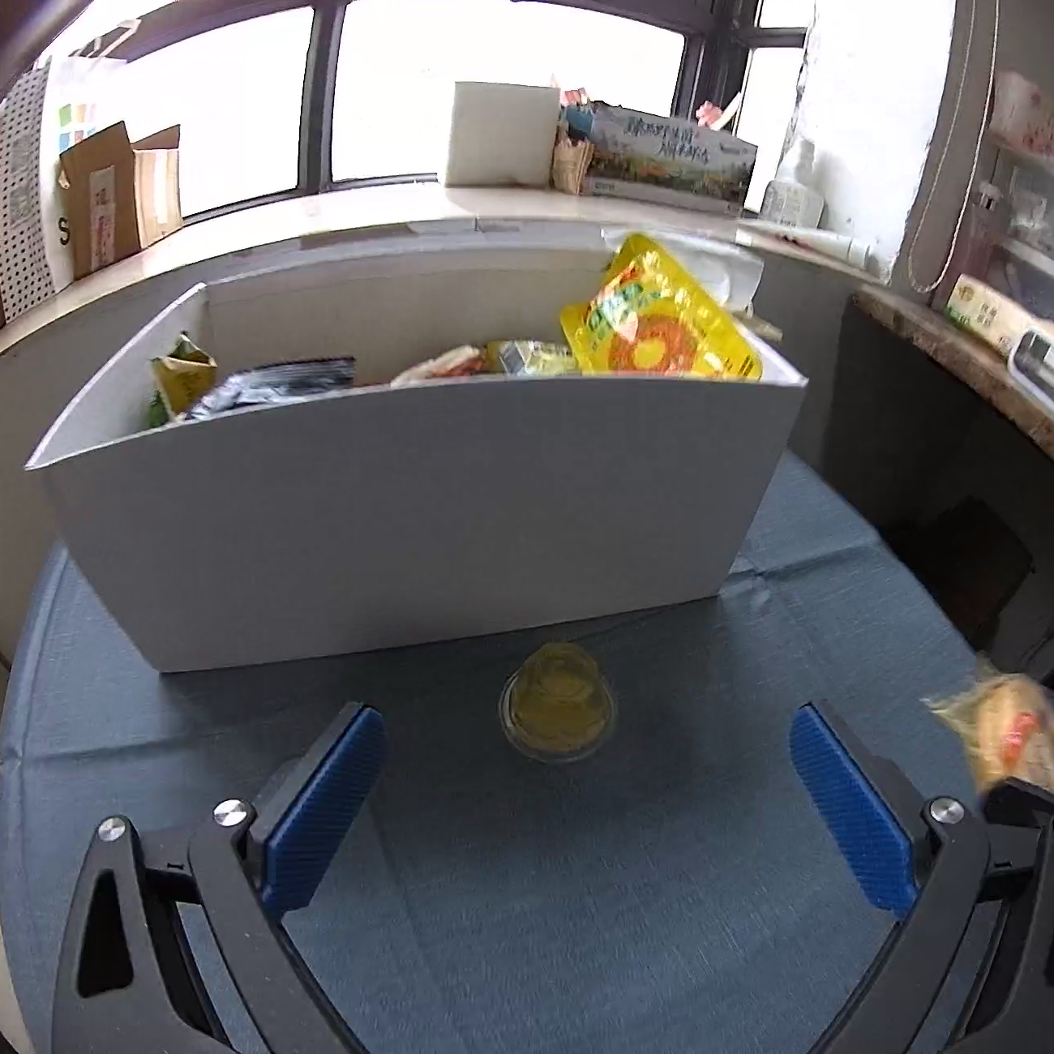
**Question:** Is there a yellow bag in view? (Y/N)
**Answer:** Y

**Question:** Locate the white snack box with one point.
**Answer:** (406,495)

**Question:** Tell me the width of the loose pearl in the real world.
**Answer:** I can't answer that: there isn't a loose pearl in the photo.

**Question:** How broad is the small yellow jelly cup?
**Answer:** The estimated width of the small yellow jelly cup is 4.4 centimetres.

